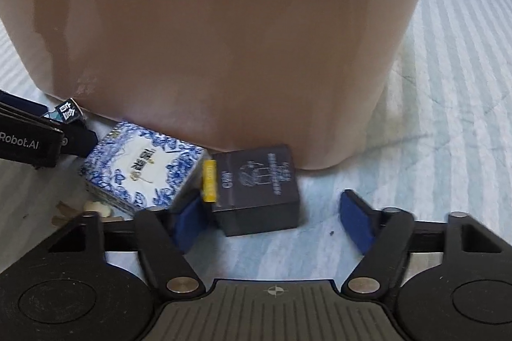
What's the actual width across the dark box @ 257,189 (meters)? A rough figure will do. 0.04 meters
